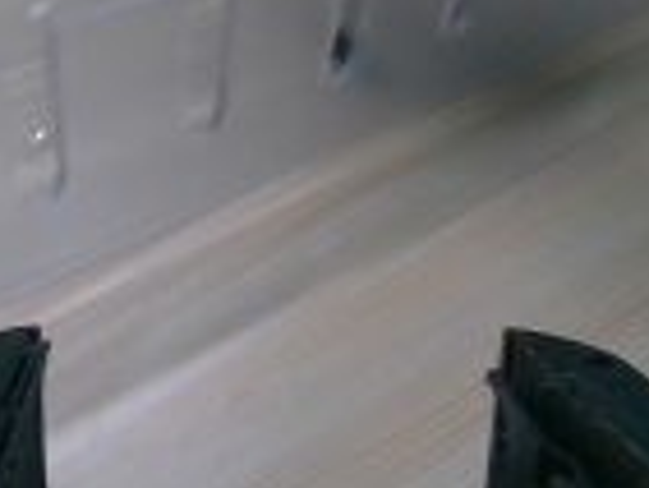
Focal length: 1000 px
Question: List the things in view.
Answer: Two gripper fingers, a streaked surface, a grey ridged or slotted object

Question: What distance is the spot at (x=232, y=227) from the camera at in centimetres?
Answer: roughly 24 centimetres

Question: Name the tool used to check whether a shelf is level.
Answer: A spirit level

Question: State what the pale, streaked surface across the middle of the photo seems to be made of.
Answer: It seems to be made of light-coloured wood or a wood-look laminate.

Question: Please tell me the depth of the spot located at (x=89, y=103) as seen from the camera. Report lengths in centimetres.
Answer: roughly 19 centimetres

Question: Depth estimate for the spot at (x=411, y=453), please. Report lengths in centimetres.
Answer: roughly 21 centimetres

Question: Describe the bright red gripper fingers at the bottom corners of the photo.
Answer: The gripper fingers at the bottom corners are black, not bright red.

